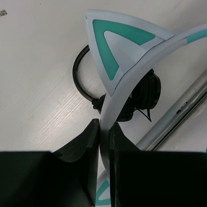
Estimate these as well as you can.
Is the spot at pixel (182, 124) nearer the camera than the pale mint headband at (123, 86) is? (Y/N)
N
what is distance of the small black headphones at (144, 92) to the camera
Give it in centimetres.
around 29.6 cm
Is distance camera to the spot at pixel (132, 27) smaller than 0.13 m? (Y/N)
Y
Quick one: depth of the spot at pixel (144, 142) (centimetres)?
around 36.8 cm
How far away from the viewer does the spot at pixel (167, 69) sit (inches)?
around 13.8 in
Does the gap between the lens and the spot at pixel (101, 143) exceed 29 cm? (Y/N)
N
